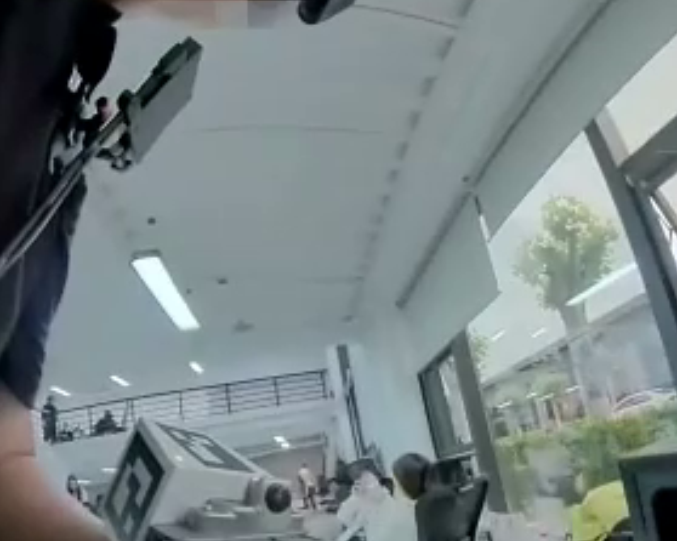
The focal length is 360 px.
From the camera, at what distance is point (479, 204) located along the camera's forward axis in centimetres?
208.5

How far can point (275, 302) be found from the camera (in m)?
3.996

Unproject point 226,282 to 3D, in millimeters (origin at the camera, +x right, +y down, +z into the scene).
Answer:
(-1002, 86, 3574)

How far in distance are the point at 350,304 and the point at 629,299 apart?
3.307m

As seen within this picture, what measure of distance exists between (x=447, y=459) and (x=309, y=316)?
303.7 centimetres

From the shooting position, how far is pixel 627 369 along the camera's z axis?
44.37 inches

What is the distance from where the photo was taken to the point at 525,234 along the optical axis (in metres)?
1.803

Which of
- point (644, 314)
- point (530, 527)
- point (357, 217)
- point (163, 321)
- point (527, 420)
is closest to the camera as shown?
point (644, 314)

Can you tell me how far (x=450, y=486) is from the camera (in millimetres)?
1444

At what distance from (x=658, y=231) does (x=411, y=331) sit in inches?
99.76

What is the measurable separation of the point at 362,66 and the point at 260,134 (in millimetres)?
684

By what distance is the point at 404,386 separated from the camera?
130.51 inches

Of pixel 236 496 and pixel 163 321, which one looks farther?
pixel 163 321

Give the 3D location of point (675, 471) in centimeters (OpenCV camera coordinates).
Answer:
(27.1, 15.6, 18.2)

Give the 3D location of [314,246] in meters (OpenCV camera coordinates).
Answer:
(-0.200, -0.200, 3.287)

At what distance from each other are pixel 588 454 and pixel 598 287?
0.833m

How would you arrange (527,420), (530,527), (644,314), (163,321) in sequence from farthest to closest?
(163,321) > (527,420) > (530,527) > (644,314)

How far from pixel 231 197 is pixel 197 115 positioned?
67.6 centimetres

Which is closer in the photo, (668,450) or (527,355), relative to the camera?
(668,450)

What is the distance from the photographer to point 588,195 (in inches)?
53.87

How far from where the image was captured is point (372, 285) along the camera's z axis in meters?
3.738

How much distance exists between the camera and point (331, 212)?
294.7cm

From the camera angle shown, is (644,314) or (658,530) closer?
(658,530)
